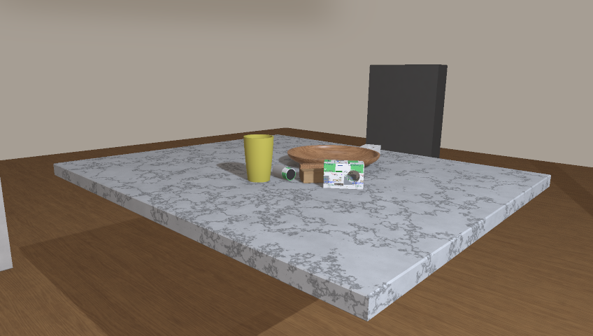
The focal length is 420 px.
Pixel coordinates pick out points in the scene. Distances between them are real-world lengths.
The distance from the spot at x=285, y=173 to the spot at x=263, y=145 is 7.7 cm.
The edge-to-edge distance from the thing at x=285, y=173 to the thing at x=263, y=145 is 1.4 cm.
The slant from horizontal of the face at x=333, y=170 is 90 deg.
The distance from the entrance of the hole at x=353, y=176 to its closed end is 2.0 cm.
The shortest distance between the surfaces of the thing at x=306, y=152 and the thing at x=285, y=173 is 6.1 cm.
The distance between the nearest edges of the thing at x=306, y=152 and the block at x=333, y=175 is 7.9 cm.
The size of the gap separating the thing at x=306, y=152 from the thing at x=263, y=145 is 9.8 cm.
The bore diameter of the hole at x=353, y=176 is 2.5 cm.
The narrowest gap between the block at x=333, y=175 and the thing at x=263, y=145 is 10.9 cm.
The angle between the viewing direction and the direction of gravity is 78 deg.
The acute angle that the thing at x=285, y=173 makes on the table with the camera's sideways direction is 52 deg.
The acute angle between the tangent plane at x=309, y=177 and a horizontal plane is 90 deg.
